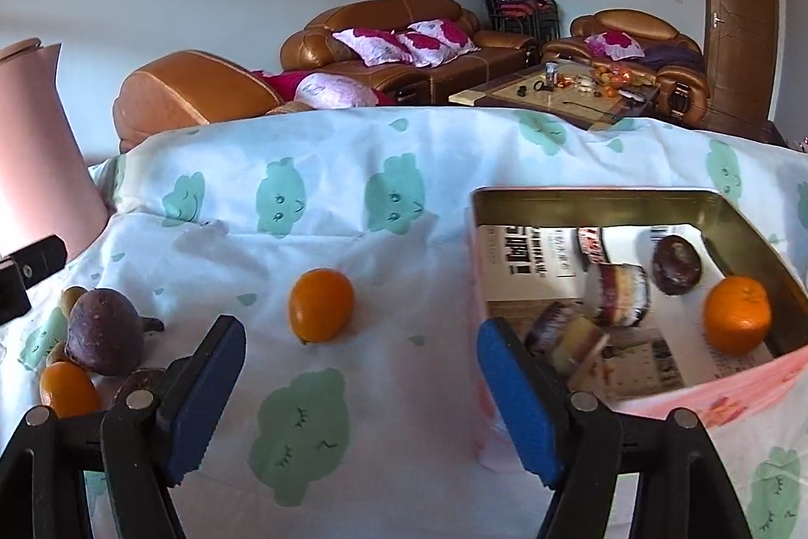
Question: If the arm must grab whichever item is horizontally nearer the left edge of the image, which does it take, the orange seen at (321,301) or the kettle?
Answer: the kettle

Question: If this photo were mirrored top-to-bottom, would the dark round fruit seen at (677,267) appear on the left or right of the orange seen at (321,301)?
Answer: right

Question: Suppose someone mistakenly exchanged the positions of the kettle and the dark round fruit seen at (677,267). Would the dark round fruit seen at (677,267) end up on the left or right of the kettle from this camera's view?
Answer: left

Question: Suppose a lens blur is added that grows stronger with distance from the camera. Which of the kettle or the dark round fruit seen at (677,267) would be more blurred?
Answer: the kettle

